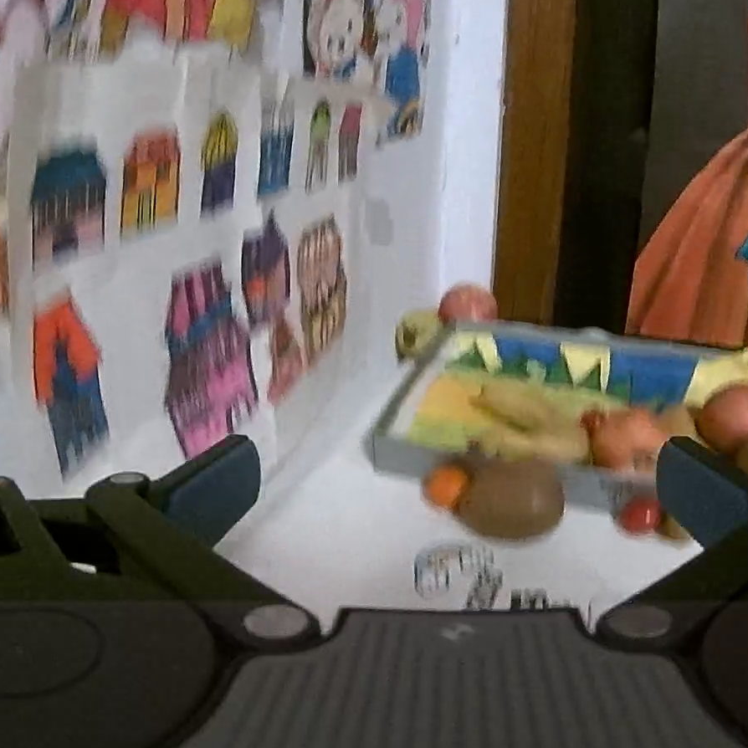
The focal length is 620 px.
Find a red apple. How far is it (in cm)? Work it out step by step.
Position in the image: (463, 301)
Endpoints: (439, 303), (496, 301)
Size in pixels = √((496 − 439)² + (303 − 301)²) = 57 px
Physical size ≈ 6.4 cm
Depth = focal length × physical size / size in pixels = 620 × 6.4 / 57 = 69.6 cm
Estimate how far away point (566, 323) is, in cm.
97.2
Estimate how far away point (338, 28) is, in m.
0.43
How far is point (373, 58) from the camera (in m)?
0.49
